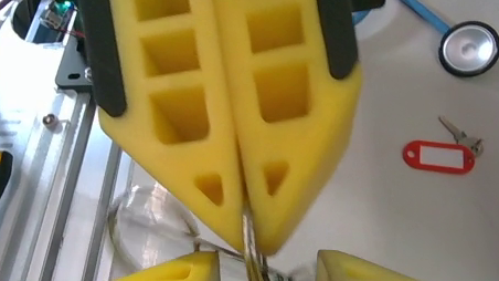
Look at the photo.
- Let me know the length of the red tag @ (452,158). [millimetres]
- Maybe 49 millimetres.
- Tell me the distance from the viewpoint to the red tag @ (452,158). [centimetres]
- It's about 30.9 centimetres away.
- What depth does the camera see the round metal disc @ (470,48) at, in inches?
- Maybe 13.5 inches.
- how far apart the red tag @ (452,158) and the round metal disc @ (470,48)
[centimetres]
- Straight line: 9.6 centimetres.
